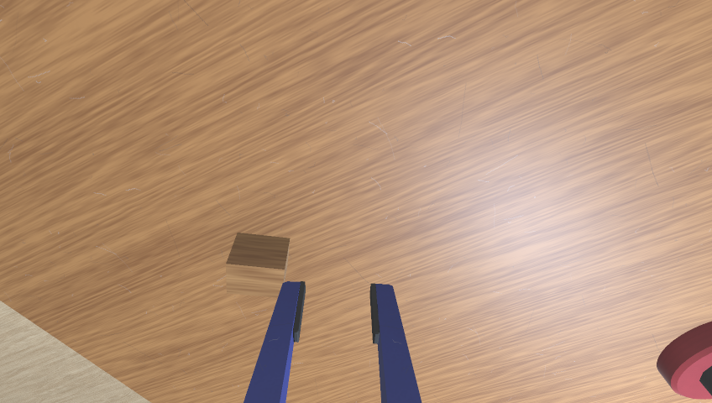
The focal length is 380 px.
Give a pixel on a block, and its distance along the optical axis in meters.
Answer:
(257, 264), 0.217 meters

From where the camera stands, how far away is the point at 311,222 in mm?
236

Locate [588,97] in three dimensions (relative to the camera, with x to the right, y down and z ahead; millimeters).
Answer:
(122, -55, 198)

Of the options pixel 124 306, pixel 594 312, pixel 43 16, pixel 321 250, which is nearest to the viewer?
pixel 43 16

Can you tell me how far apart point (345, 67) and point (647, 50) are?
0.492 ft

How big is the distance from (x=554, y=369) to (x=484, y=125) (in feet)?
0.838

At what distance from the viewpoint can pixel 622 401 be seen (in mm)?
370

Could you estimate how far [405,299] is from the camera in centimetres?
27.8

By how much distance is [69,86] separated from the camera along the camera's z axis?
0.185 m

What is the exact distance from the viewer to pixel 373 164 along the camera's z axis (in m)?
0.215

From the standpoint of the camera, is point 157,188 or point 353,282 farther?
point 353,282

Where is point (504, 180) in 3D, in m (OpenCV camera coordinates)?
(0.088, -0.013, 0.224)

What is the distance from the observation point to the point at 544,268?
26.5 centimetres

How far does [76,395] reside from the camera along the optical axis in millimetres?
1632

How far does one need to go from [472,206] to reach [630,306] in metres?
0.171

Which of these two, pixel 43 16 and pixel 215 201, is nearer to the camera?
pixel 43 16

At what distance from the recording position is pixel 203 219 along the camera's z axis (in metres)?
0.232

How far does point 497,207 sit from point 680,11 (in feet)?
0.418
